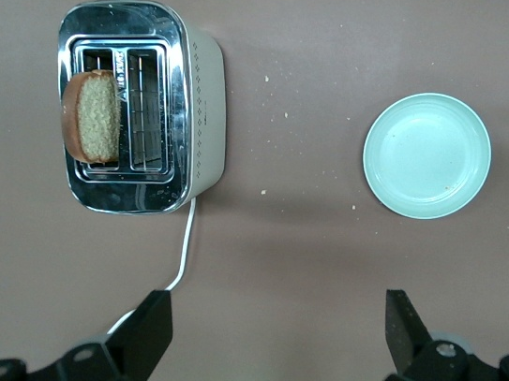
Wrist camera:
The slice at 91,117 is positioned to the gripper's left.
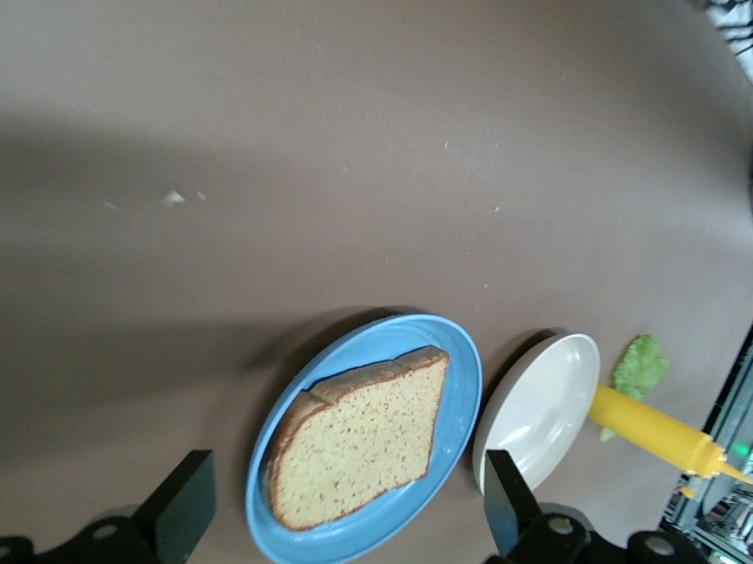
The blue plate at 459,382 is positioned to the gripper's right.
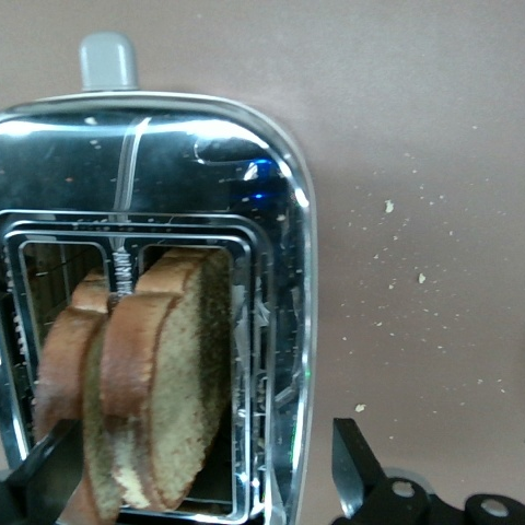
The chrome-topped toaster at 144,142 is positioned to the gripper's left.
